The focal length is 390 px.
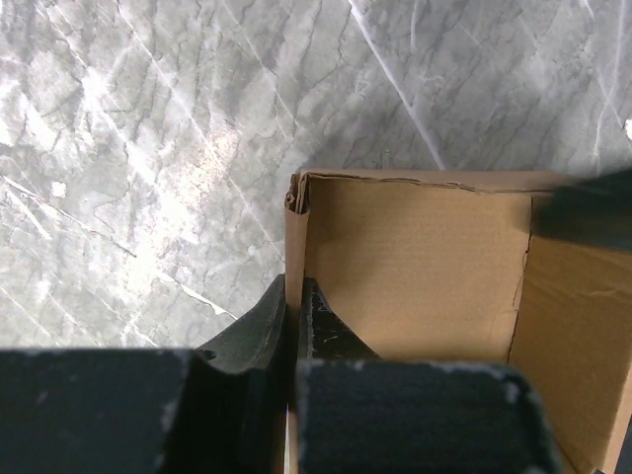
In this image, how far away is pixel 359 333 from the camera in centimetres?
18.5

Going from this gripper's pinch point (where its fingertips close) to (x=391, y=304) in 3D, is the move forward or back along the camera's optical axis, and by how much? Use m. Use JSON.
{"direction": "forward", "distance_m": 0.032}

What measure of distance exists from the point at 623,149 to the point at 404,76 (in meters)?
0.102

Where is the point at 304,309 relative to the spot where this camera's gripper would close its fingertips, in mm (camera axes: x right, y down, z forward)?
(3, 1, -44)

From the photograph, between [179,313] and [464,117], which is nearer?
[464,117]

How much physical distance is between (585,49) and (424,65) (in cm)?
6.5

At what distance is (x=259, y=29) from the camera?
0.479ft

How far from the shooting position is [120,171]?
0.160 metres

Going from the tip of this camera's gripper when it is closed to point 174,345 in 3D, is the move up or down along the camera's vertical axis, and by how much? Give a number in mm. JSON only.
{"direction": "down", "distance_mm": 33}

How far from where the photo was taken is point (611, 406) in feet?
0.433

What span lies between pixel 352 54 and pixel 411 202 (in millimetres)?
64

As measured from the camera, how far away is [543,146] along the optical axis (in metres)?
0.163

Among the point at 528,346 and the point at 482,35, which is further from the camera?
the point at 528,346

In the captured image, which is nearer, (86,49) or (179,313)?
(86,49)

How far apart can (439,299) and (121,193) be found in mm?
149

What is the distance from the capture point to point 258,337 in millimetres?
86

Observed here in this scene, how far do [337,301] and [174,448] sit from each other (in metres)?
0.150

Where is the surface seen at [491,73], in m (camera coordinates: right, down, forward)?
(0.071, -0.067, 0.154)

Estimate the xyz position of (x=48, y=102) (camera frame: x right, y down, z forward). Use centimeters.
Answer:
(-10.5, -5.4, 15.1)

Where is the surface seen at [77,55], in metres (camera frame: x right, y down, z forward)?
(-0.091, -0.070, 0.146)

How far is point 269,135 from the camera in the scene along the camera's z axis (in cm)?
15.8

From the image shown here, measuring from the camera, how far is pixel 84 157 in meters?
0.157

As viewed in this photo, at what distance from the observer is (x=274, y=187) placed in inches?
6.46

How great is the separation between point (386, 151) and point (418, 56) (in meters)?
0.038

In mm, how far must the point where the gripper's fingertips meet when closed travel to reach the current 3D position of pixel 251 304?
41
